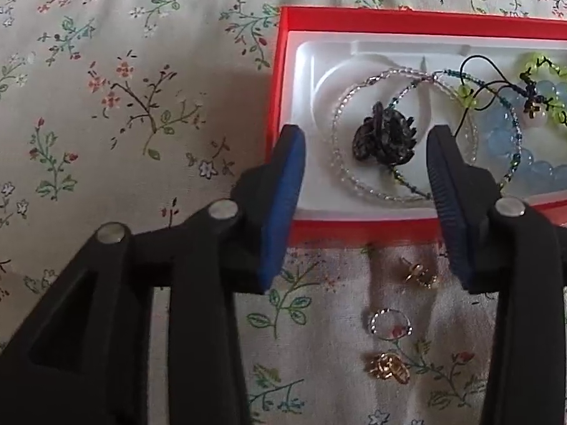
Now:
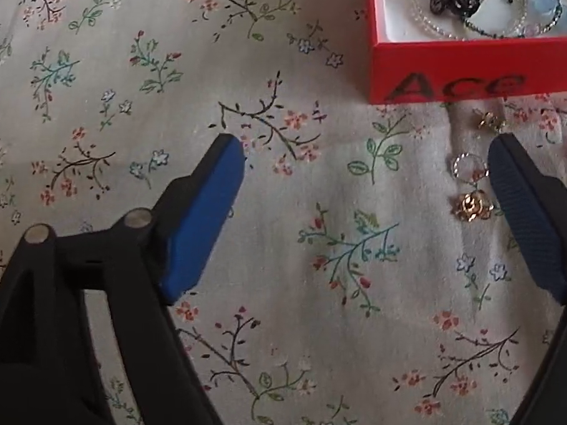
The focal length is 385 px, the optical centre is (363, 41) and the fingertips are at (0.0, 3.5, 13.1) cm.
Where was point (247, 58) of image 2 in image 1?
[141, 178]
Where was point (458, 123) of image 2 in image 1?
[380, 274]
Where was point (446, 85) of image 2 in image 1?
[366, 241]
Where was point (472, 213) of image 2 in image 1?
[389, 373]
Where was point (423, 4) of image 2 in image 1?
[343, 146]
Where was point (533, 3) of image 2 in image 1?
[487, 142]
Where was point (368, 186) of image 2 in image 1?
[270, 340]
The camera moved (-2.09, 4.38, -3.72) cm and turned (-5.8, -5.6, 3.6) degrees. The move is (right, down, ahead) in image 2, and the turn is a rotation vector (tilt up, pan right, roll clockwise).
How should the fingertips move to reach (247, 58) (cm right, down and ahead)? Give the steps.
Match in image 1: (141, 178)
Lens distortion: too large to triangulate
Estimated depth ~ 20.0 cm
Right of the camera ~ -6.2 cm
Down from the camera ~ 0.9 cm
From the fingertips = (right, down, depth) - fingertips = (-6.2, 0.9, 20.0) - (0.0, 3.5, 13.1) = (-6.2, -2.6, 6.9) cm
Between the fingers? no
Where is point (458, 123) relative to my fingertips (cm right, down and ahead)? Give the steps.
Match in image 1: (380, 274)
Lens distortion: too large to triangulate
Estimated depth ~ 19.1 cm
Right of the camera ~ 4.9 cm
Down from the camera ~ 4.3 cm
From the fingertips = (right, down, depth) - fingertips = (4.9, 4.3, 19.1) - (0.0, 3.5, 13.1) = (4.9, 0.8, 6.0) cm
Between the fingers? no
